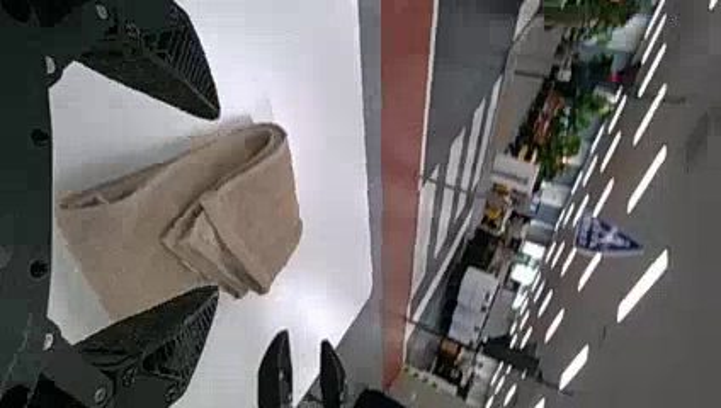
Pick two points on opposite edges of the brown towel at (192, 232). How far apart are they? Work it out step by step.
True span: about 23.0 cm
Edge pixels: (85, 275), (295, 192)
Span in pixels = sqrt((295 - 85)^2 + (275 - 192)^2) = 226 px
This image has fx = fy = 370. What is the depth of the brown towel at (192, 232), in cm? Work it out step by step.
Distance from the camera = focal length * true span / span in pixels = 370 * 23.0 / 226 = 37.7 cm
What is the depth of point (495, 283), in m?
8.481
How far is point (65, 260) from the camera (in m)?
0.297
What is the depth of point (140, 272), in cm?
34.8
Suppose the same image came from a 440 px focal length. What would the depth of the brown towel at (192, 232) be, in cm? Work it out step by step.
Distance from the camera = focal length * true span / span in pixels = 440 * 23.0 / 226 = 44.8 cm
